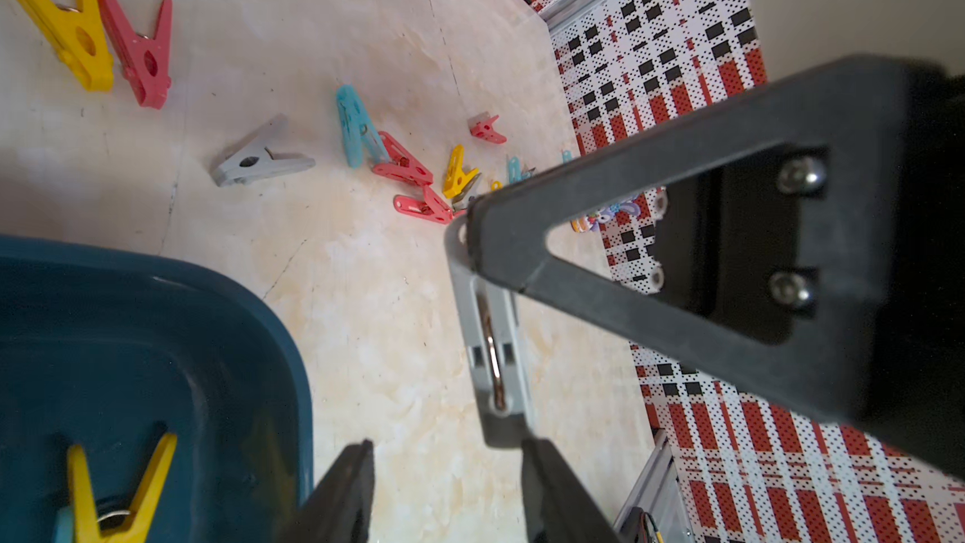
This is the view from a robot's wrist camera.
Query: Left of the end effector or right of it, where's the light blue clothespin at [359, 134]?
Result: For alignment with the light blue clothespin at [359, 134], the direction of travel is left.
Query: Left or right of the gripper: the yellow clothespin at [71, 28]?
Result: To bring the tool in line with the yellow clothespin at [71, 28], nudge it left.
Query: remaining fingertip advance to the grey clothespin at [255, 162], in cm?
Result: Ignoring sideways offset, the grey clothespin at [255, 162] is ahead of the fingertips along the gripper's axis by 13.8 cm.
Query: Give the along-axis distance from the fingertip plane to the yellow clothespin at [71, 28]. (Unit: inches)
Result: Along the tool axis, the yellow clothespin at [71, 28] sits beyond the tool tip by 4.4 in.
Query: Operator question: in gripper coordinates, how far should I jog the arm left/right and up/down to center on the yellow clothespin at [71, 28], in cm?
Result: To center the yellow clothespin at [71, 28] on the tool axis, the gripper moves 15.1 cm to the left and 9.2 cm up.
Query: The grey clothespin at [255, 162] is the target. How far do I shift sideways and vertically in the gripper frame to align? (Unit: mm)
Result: The in-plane displacement from the gripper axis to the grey clothespin at [255, 162] amounts to 102 mm to the left and 34 mm up.
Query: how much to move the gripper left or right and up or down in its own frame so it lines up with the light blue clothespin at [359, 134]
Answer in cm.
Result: The sideways and vertical offset from the gripper's axis to the light blue clothespin at [359, 134] is 6.0 cm to the left and 3.4 cm up.
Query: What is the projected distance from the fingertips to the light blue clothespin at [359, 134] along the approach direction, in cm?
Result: In the pointing direction, the distance still to close between the jaws and the light blue clothespin at [359, 134] is 20.6 cm.
